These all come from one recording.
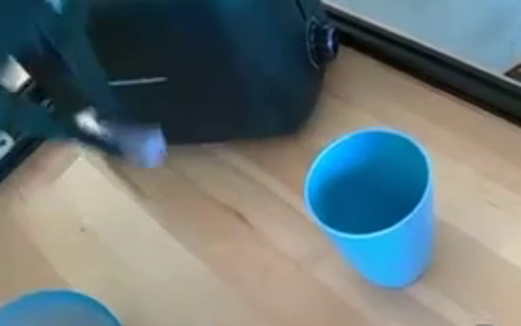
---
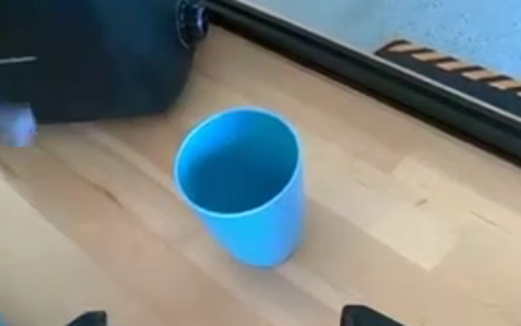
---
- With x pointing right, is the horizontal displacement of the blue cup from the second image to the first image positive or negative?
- positive
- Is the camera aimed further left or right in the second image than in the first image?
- right
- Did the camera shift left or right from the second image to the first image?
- left
